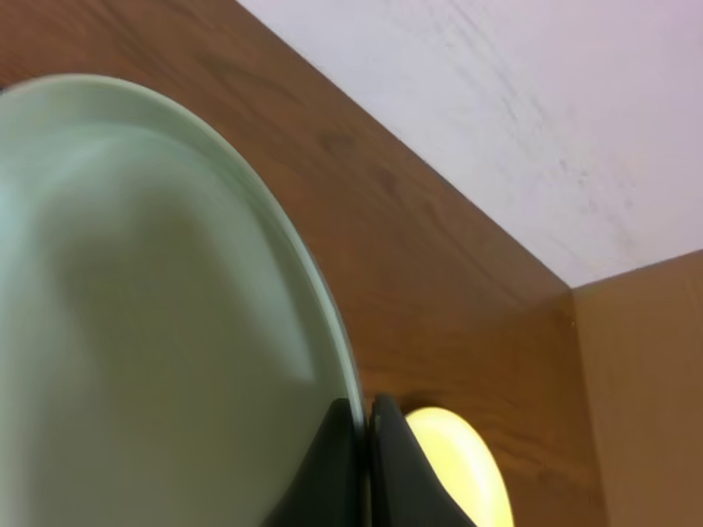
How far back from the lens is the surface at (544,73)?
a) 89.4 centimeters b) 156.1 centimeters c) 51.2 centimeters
c
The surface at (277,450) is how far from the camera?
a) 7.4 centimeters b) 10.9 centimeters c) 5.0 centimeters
b
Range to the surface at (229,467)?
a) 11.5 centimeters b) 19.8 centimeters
a
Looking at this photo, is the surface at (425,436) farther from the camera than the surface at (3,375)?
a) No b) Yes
b
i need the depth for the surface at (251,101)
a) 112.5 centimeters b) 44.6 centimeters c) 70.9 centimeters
b
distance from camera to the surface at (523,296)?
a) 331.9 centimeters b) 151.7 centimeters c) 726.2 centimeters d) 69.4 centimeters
d
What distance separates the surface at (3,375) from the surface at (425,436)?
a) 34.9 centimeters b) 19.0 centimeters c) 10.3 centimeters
a
